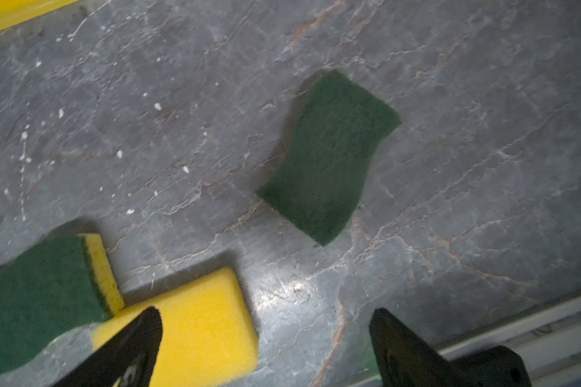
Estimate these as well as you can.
Scanning the photo from top to bottom, do you reach the yellow sponge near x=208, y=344 before the dark-green scourer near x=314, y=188? -> no
If a sheet were pulled sideways across the picture so it covered the yellow sponge before the dark-green scourer, which side would it come from, left or right? -> left
Once the image is turned upside down by a half-turn rotation, is the yellow sponge on the left or right of the dark-green scourer? -> right
Reading the photo as a north-up map, which of the dark-green scourer or the yellow sponge would you reach first when walking in from its northern edge? -> the dark-green scourer
